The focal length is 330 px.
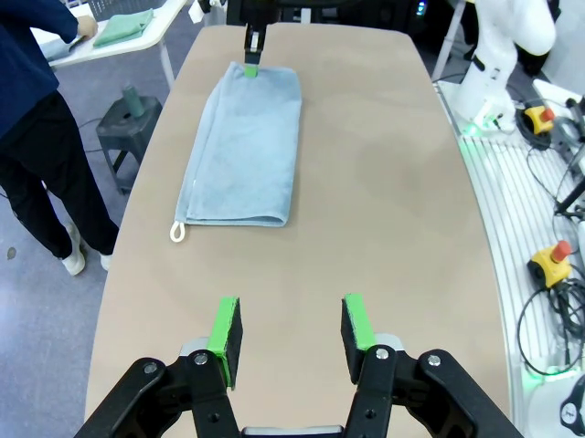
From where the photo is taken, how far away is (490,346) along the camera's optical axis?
400mm

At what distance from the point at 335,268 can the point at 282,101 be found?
1.172 ft

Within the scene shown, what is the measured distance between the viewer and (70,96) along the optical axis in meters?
2.08

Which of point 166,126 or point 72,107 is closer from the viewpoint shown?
point 166,126

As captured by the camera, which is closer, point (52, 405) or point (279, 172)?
point (279, 172)

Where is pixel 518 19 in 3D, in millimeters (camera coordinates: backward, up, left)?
(-493, 447, -493)

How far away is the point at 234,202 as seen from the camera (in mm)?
515

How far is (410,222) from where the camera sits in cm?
50.3

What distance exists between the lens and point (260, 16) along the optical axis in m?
0.46

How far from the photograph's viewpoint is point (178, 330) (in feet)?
1.36

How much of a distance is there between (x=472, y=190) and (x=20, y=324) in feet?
6.26

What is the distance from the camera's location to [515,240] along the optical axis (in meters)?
0.65

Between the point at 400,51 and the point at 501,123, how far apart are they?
0.35 meters

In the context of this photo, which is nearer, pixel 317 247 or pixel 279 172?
pixel 317 247

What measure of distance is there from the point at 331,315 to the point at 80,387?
131.2 centimetres

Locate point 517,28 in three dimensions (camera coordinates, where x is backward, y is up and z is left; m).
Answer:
(-0.519, 0.439, -0.506)

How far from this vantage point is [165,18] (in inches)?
34.80

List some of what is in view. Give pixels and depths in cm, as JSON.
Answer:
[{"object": "grey stool", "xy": [125, 115], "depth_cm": 130.7}]
